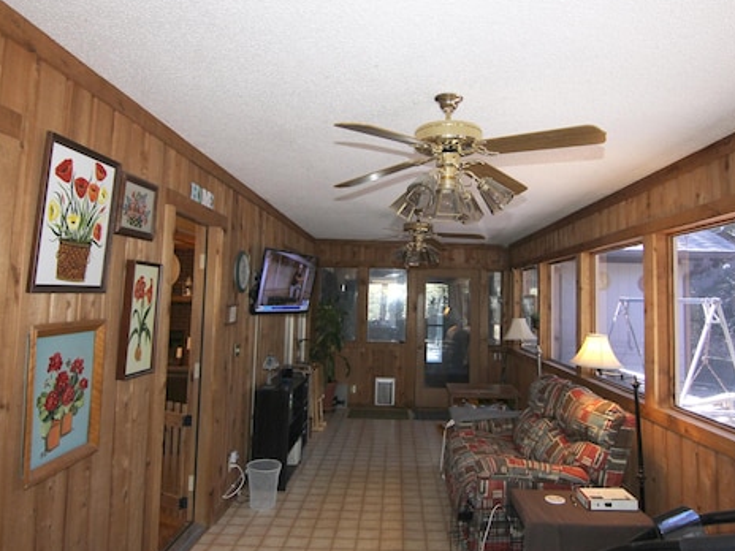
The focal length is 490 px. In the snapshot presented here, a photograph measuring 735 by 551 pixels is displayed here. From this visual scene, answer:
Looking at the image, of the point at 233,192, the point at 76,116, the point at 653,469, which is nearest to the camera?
the point at 76,116

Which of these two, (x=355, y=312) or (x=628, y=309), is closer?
(x=628, y=309)

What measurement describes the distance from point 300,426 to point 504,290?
3883 millimetres

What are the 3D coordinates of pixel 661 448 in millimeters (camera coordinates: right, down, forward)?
(1848, 1087, 3011)

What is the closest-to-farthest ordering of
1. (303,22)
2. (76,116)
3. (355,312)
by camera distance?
1. (303,22)
2. (76,116)
3. (355,312)

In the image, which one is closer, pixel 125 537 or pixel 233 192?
pixel 125 537

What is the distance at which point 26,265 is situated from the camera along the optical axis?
1.68 meters

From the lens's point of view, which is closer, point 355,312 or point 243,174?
point 243,174

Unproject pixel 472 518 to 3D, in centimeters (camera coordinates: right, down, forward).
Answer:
(64, 147, 297)

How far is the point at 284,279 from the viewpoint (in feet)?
15.9

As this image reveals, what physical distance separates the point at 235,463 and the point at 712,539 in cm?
350

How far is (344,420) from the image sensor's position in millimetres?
6490

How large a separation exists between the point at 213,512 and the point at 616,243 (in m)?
3.53

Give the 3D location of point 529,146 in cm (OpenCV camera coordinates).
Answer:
(53, -42, 157)

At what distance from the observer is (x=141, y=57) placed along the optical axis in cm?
180

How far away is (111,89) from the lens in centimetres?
205

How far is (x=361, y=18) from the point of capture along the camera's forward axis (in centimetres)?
147

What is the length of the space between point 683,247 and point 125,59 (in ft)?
10.5

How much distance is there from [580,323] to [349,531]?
2.64 m

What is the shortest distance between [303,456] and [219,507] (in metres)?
1.42

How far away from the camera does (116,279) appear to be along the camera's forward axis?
7.24ft

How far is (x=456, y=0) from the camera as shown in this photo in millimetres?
1364

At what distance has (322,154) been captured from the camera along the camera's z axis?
293cm
